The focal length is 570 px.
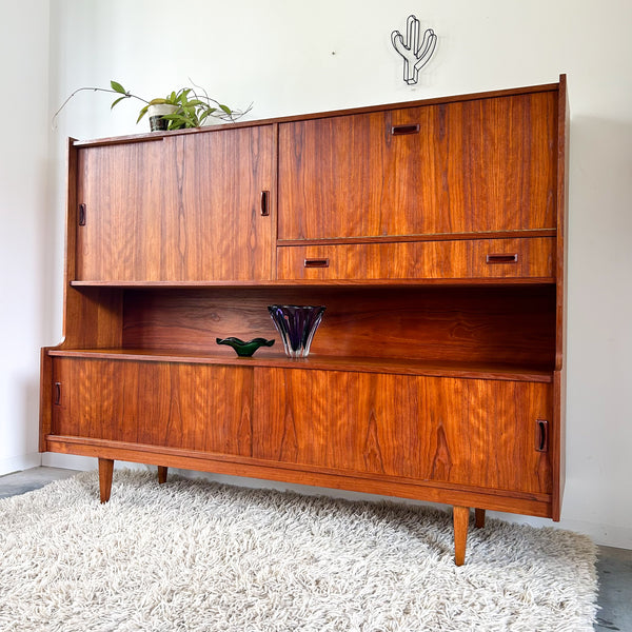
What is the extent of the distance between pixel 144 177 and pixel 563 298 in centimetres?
145

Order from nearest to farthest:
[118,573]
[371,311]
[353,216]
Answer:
[118,573], [353,216], [371,311]

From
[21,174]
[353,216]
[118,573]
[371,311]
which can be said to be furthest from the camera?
[21,174]

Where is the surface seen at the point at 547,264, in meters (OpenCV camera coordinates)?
(0.63, -0.14, 1.54)

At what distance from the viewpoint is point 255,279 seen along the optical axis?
1885 millimetres

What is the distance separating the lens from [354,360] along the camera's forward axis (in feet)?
6.18

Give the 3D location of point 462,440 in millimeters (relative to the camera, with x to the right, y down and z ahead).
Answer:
(400, 340, 1555)

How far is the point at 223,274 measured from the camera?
75.8 inches

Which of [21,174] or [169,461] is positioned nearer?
[169,461]

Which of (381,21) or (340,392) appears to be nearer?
(340,392)

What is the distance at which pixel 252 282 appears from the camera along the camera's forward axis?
1877 millimetres

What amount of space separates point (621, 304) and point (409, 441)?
0.85 m

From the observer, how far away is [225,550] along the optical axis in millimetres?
1635

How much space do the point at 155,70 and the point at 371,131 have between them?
4.14 feet

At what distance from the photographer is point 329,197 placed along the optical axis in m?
1.79

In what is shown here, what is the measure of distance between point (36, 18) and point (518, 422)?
107 inches

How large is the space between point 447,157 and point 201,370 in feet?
3.33

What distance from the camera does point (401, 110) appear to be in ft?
5.60

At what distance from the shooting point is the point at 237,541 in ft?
5.58

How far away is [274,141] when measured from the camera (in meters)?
1.86

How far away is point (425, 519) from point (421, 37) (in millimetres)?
1704

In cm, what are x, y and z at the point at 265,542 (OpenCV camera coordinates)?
(-15, 68, 170)

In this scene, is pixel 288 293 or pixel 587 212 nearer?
pixel 587 212
